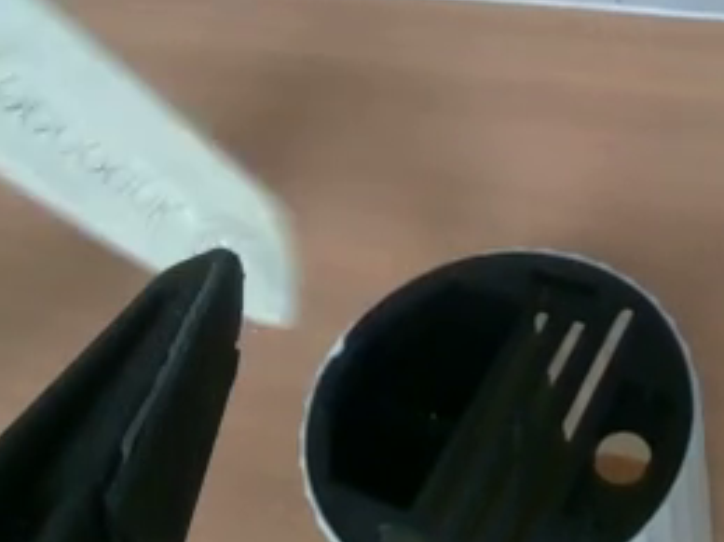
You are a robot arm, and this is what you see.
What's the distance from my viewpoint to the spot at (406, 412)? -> Approx. 35.6 cm.
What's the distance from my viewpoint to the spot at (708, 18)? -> Approx. 69.4 cm.
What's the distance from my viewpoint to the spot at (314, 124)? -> Approx. 80.8 cm.
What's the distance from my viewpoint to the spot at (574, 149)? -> Approx. 70.0 cm.
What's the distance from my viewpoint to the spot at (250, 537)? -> Approx. 56.7 cm.
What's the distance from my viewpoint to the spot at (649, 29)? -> Approx. 71.3 cm.
